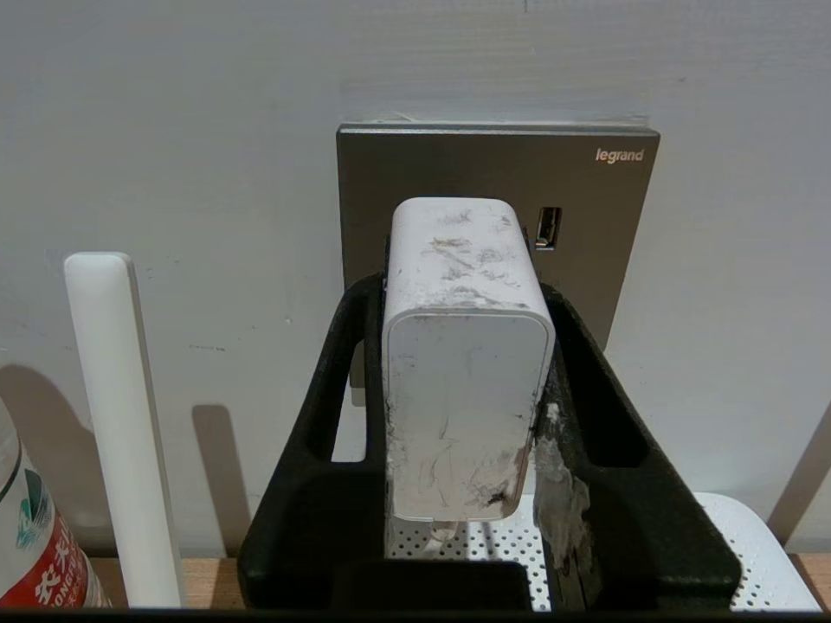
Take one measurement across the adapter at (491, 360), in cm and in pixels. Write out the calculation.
Real size ≈ 3.1 cm
Edges: (382, 360), (551, 360)
Size in the image = 551 − 382 = 169 px
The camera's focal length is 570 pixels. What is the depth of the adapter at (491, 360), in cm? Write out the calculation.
Distance from the camera = focal length × real size ÷ size in the image = 570 × 3.1 ÷ 169 = 10.5 cm
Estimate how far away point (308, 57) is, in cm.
14.3
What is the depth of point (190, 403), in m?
0.20
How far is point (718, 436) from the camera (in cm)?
21.7
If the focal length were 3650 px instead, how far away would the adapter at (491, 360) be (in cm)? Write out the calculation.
Distance from the camera = focal length × real size ÷ size in the image = 3650 × 3.1 ÷ 169 = 67.0 cm
